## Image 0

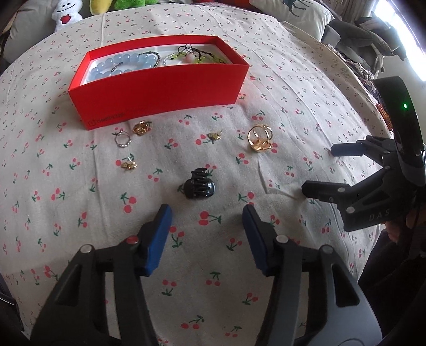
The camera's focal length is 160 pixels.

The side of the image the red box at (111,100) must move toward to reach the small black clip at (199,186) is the right.
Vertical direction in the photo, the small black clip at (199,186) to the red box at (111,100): up.
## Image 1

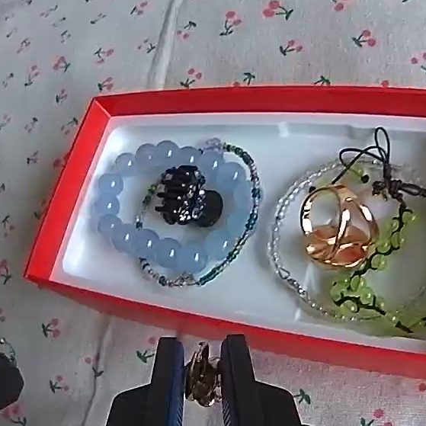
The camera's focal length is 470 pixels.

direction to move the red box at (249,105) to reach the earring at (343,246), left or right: right
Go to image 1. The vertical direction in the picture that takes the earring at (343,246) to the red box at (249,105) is up.
